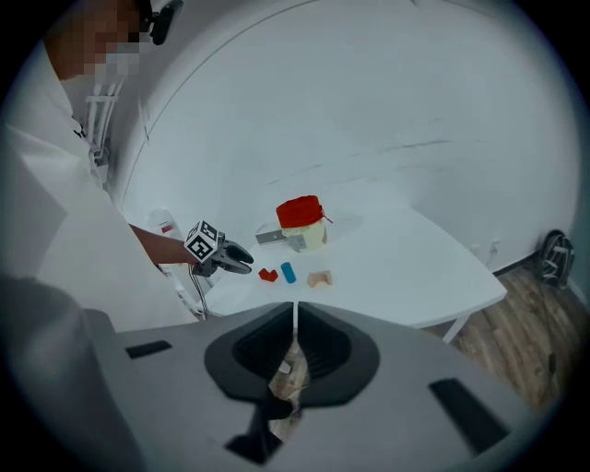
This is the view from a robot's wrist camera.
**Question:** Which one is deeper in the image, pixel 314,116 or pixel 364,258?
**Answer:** pixel 314,116

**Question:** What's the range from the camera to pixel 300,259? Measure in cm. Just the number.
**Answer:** 51.4

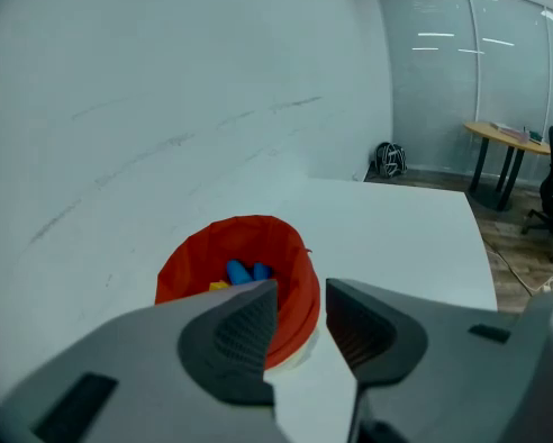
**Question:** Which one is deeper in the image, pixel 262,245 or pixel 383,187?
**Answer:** pixel 383,187

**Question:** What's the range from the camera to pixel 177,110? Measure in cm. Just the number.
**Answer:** 25.1

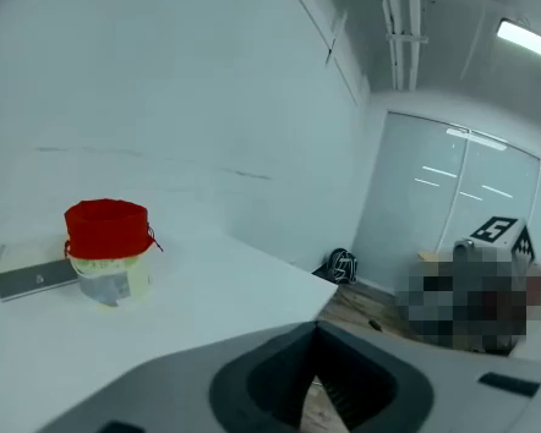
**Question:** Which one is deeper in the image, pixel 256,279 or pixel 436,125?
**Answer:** pixel 436,125

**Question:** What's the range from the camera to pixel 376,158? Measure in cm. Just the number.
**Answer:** 204.7

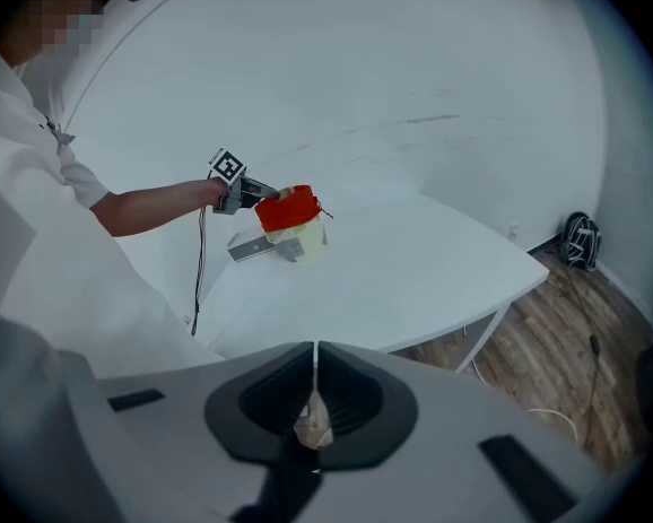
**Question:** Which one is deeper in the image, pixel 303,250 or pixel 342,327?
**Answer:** pixel 303,250

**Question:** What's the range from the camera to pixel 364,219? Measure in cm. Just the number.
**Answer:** 61.0

